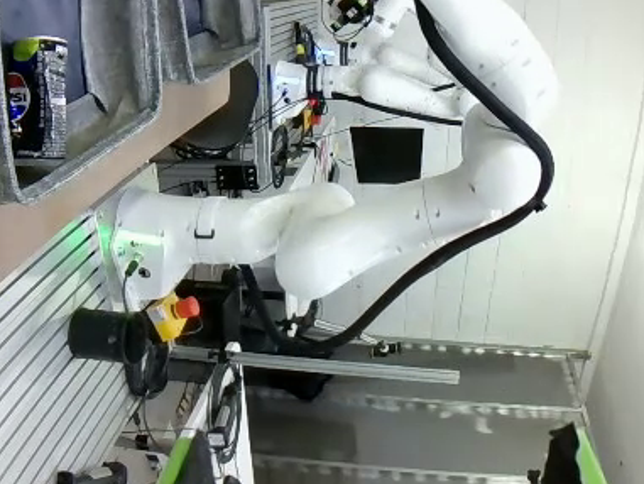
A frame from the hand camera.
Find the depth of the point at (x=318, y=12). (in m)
2.598
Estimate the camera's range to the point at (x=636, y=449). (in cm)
281.6
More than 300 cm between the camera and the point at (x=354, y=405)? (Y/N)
Y
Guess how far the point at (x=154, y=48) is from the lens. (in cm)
63.2
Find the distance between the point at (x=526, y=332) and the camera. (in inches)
154.7
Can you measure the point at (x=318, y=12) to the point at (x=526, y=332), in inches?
99.1
